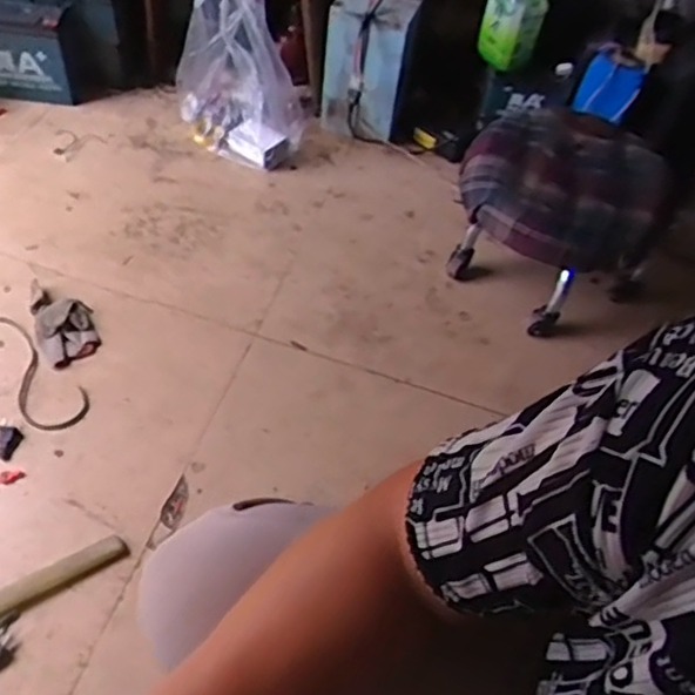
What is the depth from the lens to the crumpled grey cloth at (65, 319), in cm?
111.8
